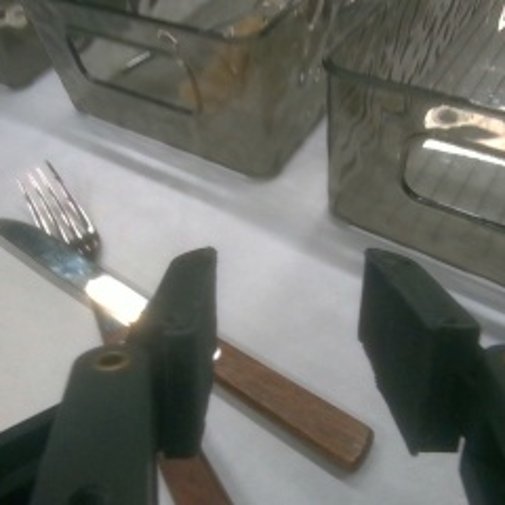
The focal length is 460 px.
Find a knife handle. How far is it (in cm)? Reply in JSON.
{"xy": [325, 426], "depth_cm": 14.8}
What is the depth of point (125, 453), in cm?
5.3
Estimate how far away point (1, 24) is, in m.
0.283
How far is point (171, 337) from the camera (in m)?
0.071
